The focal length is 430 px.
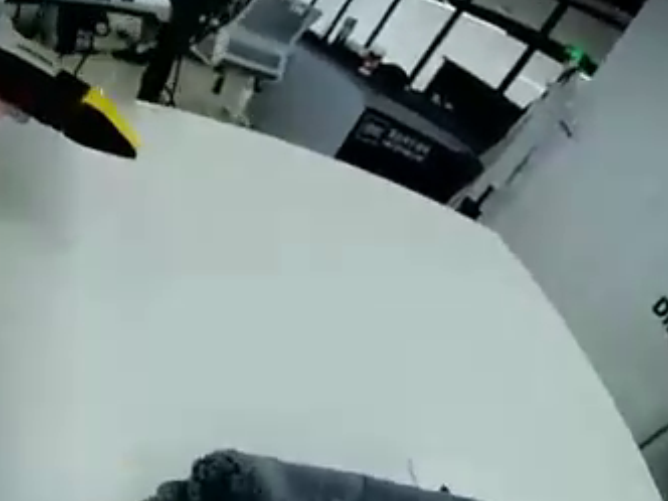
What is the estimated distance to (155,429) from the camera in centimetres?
18.4

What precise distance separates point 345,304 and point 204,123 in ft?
1.03

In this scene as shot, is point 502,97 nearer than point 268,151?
No

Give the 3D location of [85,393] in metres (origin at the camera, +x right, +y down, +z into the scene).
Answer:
(-0.122, 0.068, 0.176)

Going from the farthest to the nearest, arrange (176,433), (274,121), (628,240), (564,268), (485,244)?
(274,121)
(564,268)
(628,240)
(485,244)
(176,433)

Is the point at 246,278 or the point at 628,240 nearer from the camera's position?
the point at 246,278

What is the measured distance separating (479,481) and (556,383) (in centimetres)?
31.1

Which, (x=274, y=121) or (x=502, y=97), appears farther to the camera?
(x=502, y=97)

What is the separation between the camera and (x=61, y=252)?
235 mm

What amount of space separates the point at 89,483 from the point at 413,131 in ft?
7.44

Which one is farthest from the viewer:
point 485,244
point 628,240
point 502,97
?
point 502,97

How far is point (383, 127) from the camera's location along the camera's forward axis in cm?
212.6

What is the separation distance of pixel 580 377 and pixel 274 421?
0.61 metres

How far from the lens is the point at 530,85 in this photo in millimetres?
3176

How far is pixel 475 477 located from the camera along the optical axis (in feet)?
0.94

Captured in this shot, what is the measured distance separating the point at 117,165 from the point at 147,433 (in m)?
0.26

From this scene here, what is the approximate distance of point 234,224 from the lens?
1.206ft

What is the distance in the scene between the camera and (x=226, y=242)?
1.120ft

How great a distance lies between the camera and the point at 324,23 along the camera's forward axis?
5.48 meters

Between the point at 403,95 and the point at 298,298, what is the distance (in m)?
2.34

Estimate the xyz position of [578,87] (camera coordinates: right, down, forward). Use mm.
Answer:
(1510, -1051, 2170)

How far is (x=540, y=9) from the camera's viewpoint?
10.091 feet

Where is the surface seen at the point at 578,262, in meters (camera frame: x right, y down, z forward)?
(1.432, 0.008, 2.202)
